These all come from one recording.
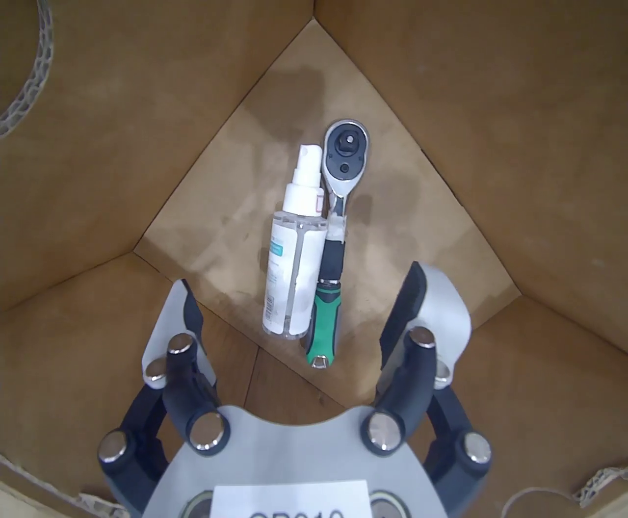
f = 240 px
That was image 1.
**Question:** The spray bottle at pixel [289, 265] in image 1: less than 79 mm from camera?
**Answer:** no

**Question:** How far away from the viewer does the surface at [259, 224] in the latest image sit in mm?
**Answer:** 194 mm

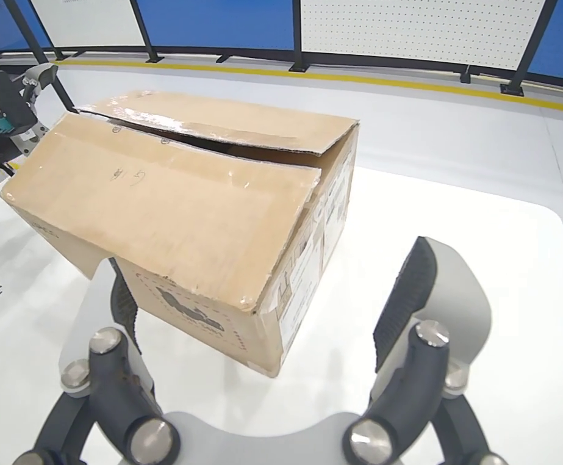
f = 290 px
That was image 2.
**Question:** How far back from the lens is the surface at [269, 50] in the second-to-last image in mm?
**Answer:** 139 mm

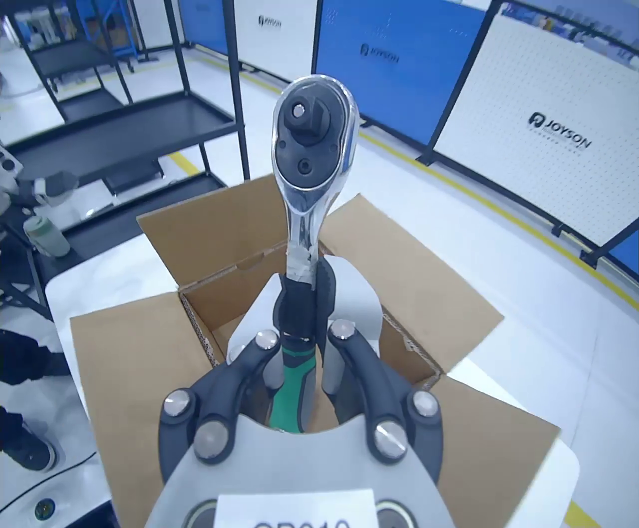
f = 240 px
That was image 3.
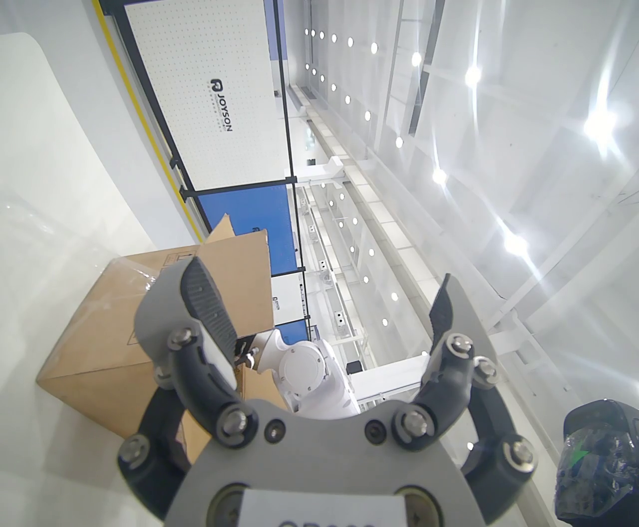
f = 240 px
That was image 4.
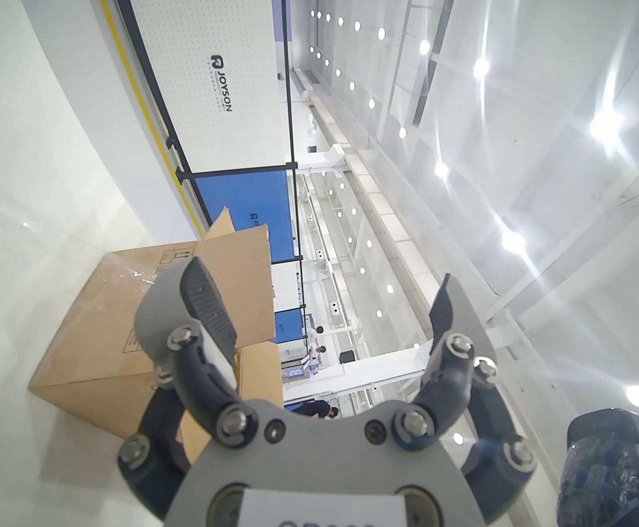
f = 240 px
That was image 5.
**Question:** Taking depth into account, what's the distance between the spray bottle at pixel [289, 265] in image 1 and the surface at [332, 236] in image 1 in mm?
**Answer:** 43 mm

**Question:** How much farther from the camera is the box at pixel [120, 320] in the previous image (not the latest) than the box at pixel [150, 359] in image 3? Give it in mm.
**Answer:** 46 mm

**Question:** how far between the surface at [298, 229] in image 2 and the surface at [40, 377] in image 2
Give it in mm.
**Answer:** 359 mm

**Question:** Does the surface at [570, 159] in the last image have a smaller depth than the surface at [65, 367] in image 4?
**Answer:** no

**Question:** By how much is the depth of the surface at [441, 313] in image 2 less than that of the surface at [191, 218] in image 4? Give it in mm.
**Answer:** 2498 mm

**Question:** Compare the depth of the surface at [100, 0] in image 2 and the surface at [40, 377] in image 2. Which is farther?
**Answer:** the surface at [100, 0] in image 2

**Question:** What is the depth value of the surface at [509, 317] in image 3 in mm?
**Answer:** 1293 mm

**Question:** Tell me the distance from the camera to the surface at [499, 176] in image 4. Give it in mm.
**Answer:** 2932 mm

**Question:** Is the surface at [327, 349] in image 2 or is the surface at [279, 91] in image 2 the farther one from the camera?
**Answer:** the surface at [279, 91] in image 2

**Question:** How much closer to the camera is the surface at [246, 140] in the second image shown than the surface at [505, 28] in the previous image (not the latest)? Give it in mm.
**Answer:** 2120 mm

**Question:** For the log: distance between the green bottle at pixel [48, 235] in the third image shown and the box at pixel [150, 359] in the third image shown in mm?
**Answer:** 797 mm

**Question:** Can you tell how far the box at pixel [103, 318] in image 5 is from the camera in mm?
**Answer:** 256 mm

